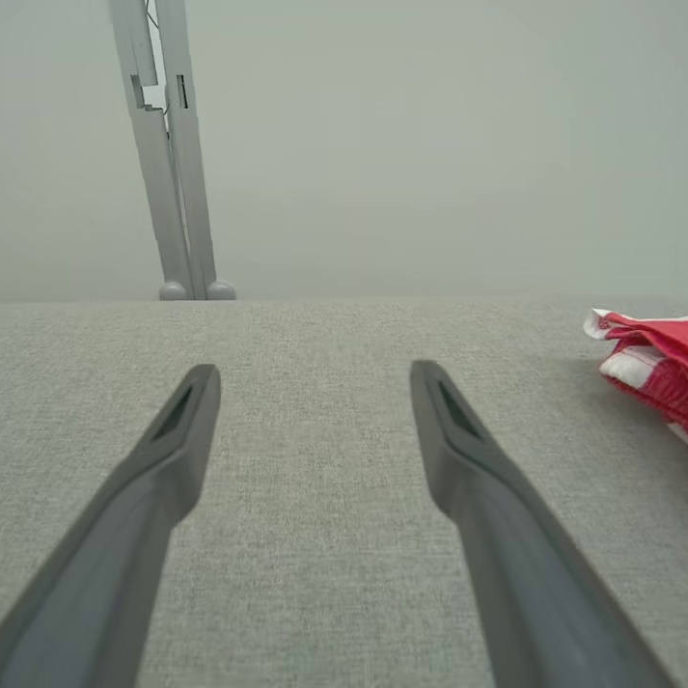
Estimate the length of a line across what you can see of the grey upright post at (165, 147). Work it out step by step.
Physical size: about 8.0 cm
Endpoints: (138, 152), (200, 141)
Size in the image = sqrt((200 - 138)^2 + (152 - 141)^2) = 63 px
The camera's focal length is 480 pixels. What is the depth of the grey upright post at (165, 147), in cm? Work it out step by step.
Distance = focal length * physical size / size in the image = 480 * 8.0 / 63 = 61.0 cm
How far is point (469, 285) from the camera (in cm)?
68.8
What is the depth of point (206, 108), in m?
0.568
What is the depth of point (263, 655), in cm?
16.0
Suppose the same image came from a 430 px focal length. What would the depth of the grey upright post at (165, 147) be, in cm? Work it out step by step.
Distance = focal length * physical size / size in the image = 430 * 8.0 / 63 = 54.6 cm
